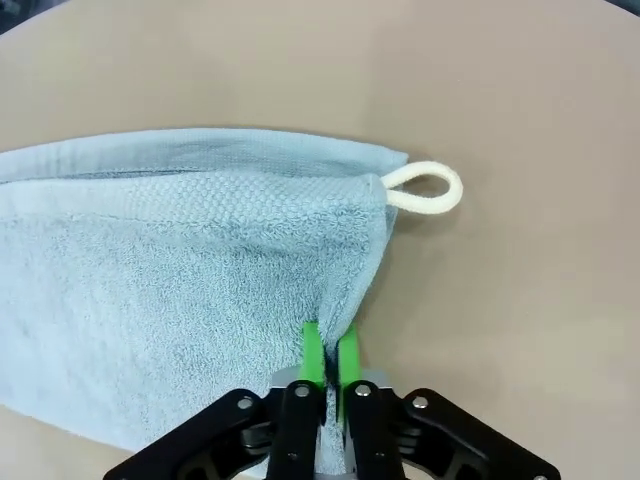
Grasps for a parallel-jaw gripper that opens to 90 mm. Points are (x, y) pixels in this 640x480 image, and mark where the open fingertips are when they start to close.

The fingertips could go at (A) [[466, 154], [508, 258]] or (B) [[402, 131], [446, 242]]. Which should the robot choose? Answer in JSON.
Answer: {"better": "B", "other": "slips"}

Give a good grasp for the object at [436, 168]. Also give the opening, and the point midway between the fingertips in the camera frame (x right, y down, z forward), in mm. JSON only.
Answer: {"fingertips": [[419, 237], [425, 132]], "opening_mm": 41, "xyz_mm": [39, -24, 135]}

